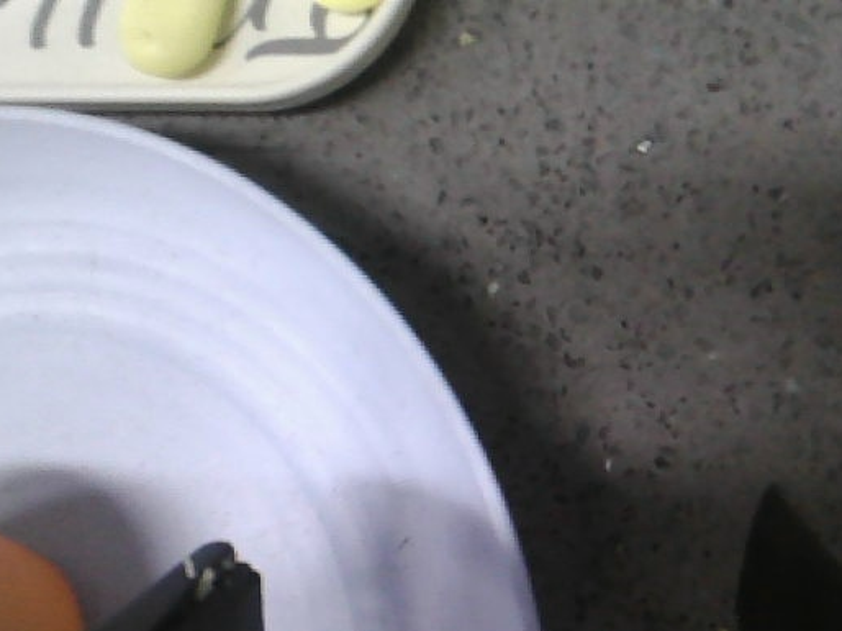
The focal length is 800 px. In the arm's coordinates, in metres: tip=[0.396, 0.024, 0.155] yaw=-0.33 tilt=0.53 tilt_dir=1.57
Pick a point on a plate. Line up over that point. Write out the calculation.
Plate: at (185, 376)
Going straight down, the gripper lands at: (504, 592)
Offset right in the picture ≈ -0.068 m
Offset up in the picture ≈ 0.039 m
Picture right, in the arm's axes = (cos(yaw), sin(yaw)) = (cos(-0.33), sin(-0.33)) = (0.946, -0.324)
Picture up, in the arm's axes = (-sin(yaw), cos(yaw)) = (0.324, 0.946)
Move = offset right × picture right + offset up × picture up = -0.068 × (0.946, -0.324) + 0.039 × (0.324, 0.946) = (-0.052, 0.059) m
Goal = tip + move = (0.396, 0.024) + (-0.052, 0.059) = (0.344, 0.083) m
Distance to move = √((-0.052)² + 0.059²) = 0.079 m
Lined up before moving (within 0.02 m)? 0.079 ≥ 0.02, so no
